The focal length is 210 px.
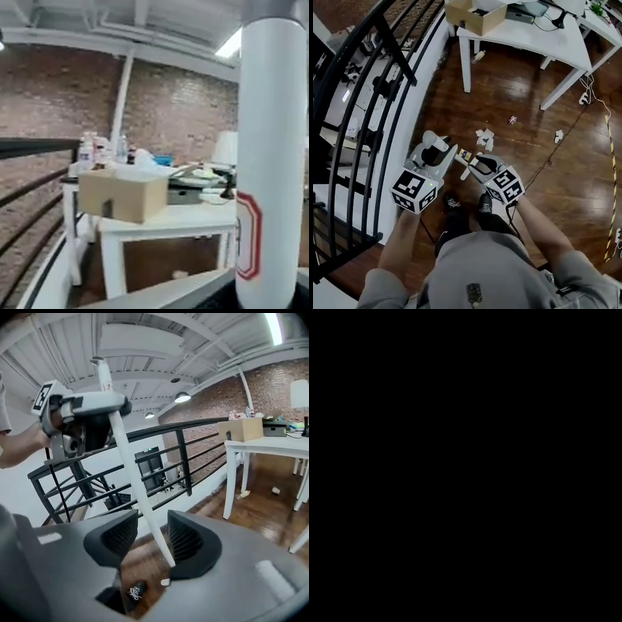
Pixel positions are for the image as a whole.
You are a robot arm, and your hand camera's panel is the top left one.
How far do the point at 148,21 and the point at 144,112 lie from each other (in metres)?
1.547

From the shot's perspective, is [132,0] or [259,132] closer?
[259,132]

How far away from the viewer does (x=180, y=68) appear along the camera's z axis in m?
3.736

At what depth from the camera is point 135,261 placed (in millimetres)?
1855

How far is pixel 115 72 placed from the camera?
11.974 feet

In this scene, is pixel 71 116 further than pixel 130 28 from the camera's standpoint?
Yes

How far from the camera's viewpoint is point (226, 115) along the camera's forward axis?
3.842m

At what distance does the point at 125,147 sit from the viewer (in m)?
1.646

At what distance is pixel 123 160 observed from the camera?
5.167ft

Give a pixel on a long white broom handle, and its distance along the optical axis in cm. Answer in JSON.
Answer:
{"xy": [266, 167], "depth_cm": 5.8}

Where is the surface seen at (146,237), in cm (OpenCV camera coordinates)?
(-4.2, 28.9, 75.0)

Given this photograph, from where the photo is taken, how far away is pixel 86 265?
178.6cm

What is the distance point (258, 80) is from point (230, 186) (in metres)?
1.121

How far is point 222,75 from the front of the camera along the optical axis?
3768 millimetres

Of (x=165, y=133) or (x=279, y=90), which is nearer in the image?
(x=279, y=90)

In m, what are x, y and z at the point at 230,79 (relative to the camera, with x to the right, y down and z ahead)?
(1.356, -1.478, 3.785)

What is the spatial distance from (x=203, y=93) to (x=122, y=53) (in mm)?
1538

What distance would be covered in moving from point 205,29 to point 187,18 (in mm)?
382
